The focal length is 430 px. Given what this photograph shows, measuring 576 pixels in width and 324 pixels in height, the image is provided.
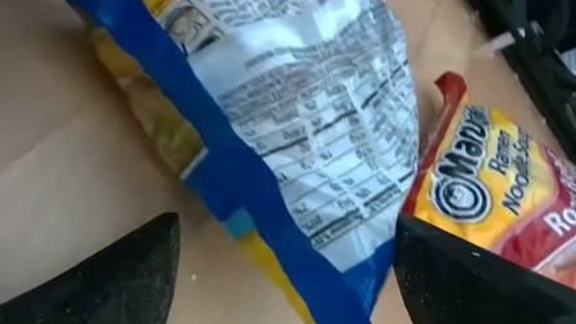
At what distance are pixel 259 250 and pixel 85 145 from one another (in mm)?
53

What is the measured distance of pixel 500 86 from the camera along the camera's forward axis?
0.399m

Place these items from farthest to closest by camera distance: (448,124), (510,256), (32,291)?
(448,124) > (510,256) > (32,291)

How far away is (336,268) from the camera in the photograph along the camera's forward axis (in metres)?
0.095

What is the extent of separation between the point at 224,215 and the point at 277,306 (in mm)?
49

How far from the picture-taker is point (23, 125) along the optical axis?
97 millimetres

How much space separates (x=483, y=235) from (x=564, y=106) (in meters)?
0.351

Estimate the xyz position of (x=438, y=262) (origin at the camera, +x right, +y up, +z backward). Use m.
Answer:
(0.029, -0.020, -0.087)

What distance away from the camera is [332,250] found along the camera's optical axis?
0.095m

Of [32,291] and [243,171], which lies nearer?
[32,291]

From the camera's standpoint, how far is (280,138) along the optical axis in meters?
0.097

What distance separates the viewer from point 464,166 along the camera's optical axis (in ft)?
0.649

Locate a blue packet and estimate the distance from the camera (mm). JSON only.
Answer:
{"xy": [265, 123], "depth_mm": 97}

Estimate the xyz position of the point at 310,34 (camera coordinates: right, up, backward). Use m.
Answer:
(0.005, 0.032, -0.109)

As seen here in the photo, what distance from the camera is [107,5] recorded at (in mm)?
99

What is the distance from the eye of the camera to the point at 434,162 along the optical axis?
200 millimetres

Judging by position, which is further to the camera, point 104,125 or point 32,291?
point 104,125

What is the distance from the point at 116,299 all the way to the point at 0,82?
67mm
